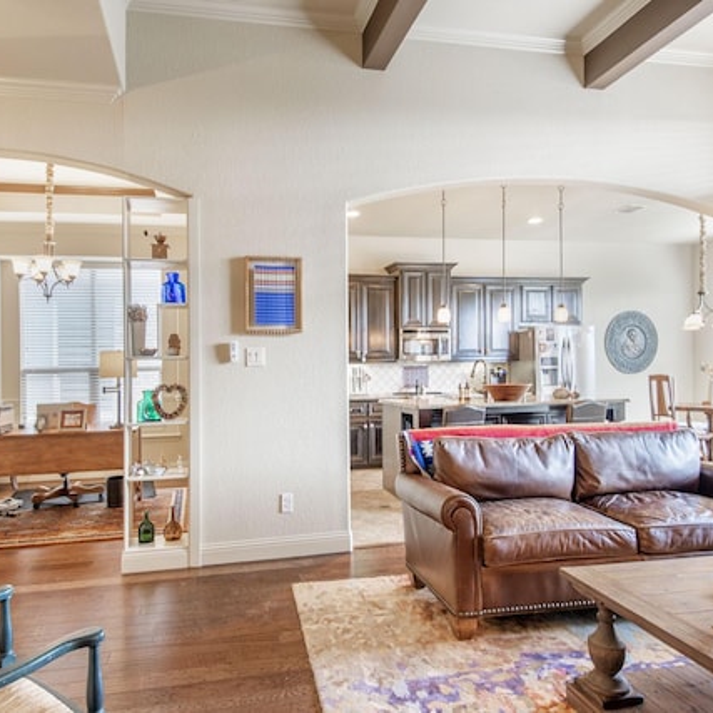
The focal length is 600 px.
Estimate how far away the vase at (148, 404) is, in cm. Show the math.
Edges: (148, 389), (148, 422)
True span ≈ 20.7 cm
Apparent span = 422 − 389 = 33 px
Depth = focal length × true span / apparent span = 600 × 20.7 / 33 = 376.4 cm
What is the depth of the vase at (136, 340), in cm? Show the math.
Edges: (137, 320), (137, 355)
True span ≈ 22.5 cm
Apparent span = 355 − 320 = 35 px
Depth = focal length × true span / apparent span = 600 × 22.5 / 35 = 385.7 cm
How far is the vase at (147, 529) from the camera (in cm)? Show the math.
Edges: (146, 510), (146, 544)
True span ≈ 21.1 cm
Apparent span = 544 − 510 = 34 px
Depth = focal length × true span / apparent span = 600 × 21.1 / 34 = 372.4 cm
